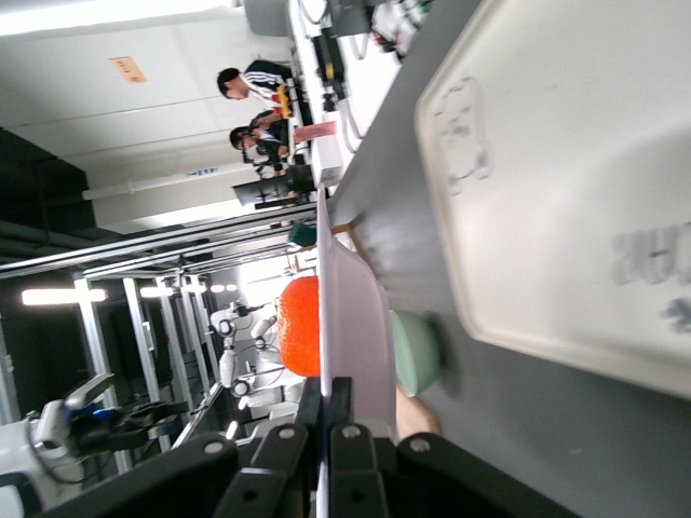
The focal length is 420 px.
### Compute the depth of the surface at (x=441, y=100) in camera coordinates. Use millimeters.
431 mm.

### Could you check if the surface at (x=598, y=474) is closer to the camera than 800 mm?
Yep.

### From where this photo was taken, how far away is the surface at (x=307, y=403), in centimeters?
14.1 cm.

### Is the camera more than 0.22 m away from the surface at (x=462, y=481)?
Nope.

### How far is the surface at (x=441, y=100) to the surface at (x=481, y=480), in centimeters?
40.3 cm.

